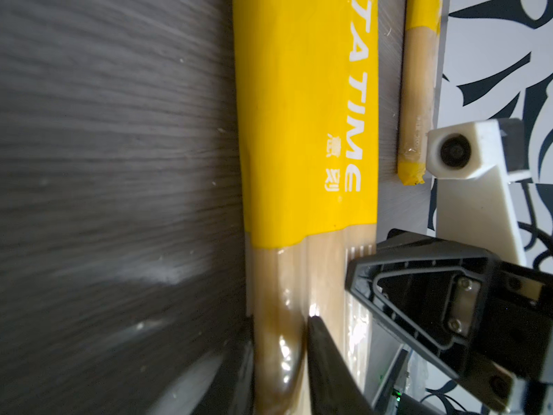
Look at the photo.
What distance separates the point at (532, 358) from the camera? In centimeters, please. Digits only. 11.0
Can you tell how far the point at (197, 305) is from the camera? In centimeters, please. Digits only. 8.8
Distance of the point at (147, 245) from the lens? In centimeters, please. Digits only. 7.2
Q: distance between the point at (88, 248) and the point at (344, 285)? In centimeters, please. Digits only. 10.1
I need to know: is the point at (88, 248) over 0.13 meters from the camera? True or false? false
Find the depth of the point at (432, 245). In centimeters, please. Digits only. 13.2
